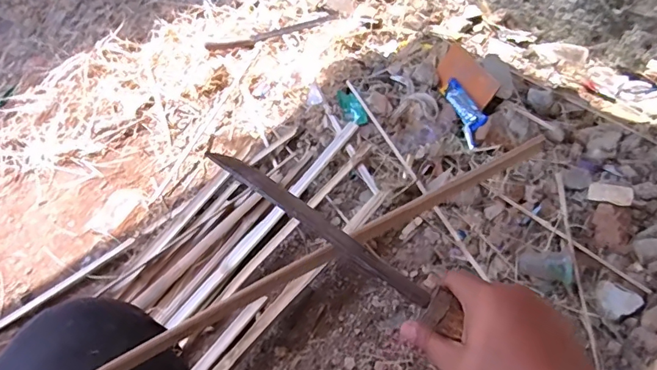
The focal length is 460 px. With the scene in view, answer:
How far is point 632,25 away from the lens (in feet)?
3.914

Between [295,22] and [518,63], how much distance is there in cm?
65.2

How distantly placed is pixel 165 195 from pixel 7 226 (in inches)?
13.64

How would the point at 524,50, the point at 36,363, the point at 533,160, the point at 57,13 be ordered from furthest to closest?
the point at 57,13, the point at 524,50, the point at 533,160, the point at 36,363

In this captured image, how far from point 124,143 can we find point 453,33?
3.182ft

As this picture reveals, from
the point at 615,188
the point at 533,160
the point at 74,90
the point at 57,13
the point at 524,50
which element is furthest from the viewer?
the point at 57,13

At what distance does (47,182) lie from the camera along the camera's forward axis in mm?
1098

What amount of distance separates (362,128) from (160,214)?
0.499 metres

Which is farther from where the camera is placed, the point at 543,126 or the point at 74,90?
the point at 74,90

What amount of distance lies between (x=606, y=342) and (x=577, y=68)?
780 millimetres

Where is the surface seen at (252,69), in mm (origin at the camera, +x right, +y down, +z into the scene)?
(-208, -317, 1267)

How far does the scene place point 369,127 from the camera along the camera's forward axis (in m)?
1.106

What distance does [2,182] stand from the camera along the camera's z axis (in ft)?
3.617

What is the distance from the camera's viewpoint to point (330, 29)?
4.244 feet

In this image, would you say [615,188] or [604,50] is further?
[604,50]

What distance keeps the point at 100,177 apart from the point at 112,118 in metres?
0.186

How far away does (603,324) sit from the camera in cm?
83.6

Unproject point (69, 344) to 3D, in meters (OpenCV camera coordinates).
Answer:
(-0.227, 0.140, 0.406)

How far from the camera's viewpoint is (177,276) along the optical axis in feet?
2.893

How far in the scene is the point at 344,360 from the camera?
813 millimetres

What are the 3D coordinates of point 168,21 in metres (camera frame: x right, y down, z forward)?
(-0.473, -0.482, 1.365)

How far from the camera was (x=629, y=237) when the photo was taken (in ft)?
2.965

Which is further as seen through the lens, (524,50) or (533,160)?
(524,50)
